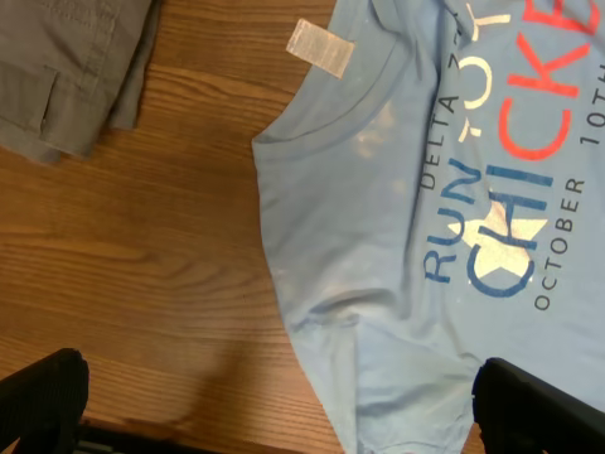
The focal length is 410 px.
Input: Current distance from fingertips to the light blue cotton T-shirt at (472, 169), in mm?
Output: 296 millimeters.
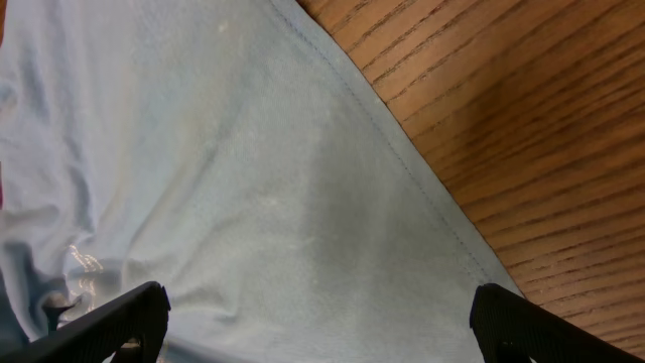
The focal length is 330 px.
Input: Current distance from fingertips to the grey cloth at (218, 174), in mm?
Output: 125 millimeters.
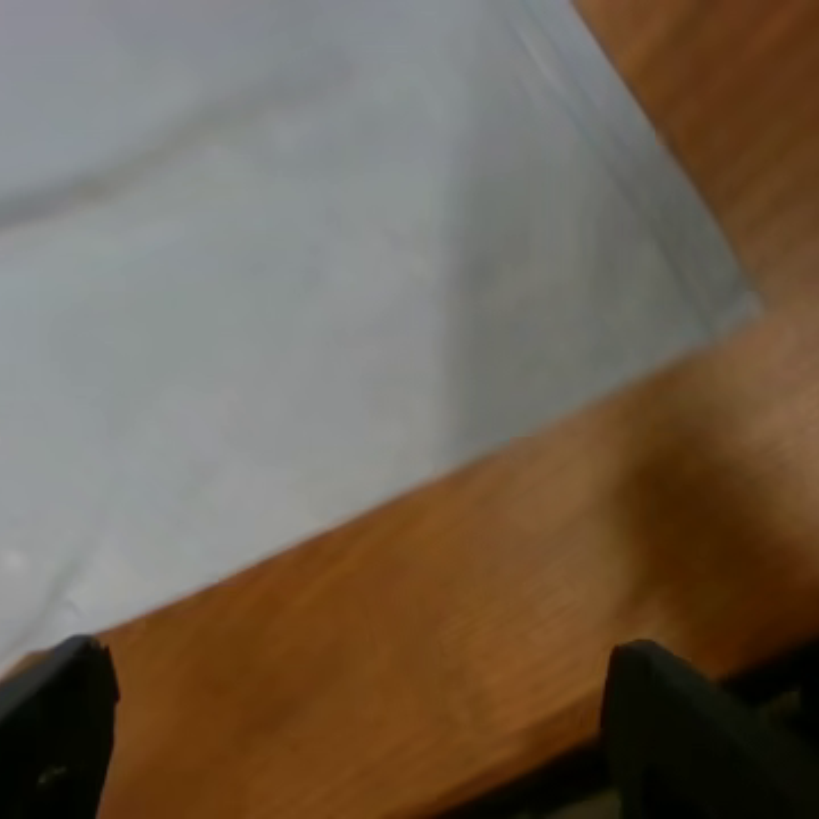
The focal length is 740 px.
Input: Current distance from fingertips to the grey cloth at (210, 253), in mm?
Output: 182 millimeters.
